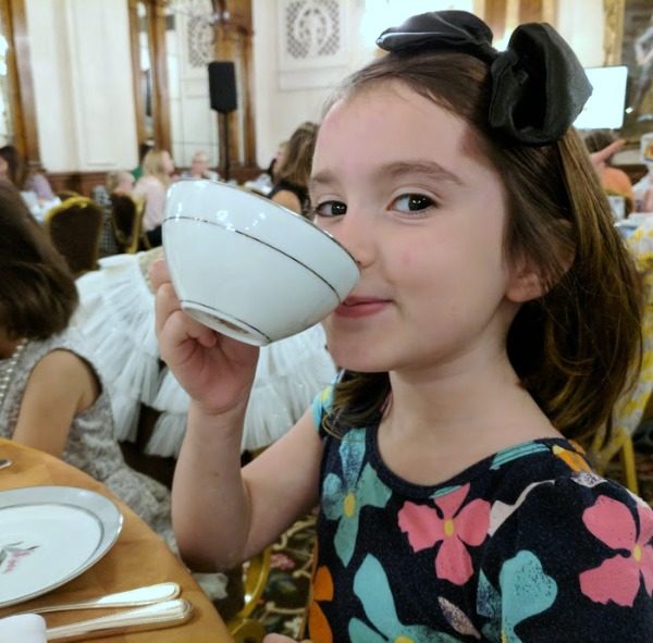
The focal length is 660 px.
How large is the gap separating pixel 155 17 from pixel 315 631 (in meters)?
8.21

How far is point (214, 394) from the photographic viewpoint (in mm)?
792

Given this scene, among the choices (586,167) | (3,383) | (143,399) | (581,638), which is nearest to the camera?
(581,638)

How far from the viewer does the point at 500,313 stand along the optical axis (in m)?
0.77

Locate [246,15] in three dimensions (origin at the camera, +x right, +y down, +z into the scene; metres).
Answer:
(-1.13, -4.32, 9.40)

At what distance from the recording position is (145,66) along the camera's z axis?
775cm

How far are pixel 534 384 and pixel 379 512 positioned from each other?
0.81 feet

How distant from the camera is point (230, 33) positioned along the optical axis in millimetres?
9109

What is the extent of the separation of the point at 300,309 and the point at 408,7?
25.2 ft

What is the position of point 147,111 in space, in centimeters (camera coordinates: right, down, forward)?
(-214, -251, 794)

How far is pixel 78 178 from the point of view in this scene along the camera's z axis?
6902 mm

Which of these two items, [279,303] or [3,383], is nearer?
[279,303]

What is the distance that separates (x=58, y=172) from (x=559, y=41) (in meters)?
6.83

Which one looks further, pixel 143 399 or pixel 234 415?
pixel 143 399

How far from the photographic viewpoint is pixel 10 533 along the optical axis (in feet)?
2.36

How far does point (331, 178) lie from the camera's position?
66 centimetres

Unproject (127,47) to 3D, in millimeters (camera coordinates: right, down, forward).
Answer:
(-2159, -2981, 7227)

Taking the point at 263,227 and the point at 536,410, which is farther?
the point at 536,410

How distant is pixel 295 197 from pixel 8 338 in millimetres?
1888

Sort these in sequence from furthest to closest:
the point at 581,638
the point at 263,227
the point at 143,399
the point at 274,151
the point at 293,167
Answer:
the point at 274,151
the point at 293,167
the point at 143,399
the point at 581,638
the point at 263,227

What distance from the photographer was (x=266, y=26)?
9734mm

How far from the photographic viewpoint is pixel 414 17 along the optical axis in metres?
0.74

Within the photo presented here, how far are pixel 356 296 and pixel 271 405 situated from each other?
101 centimetres
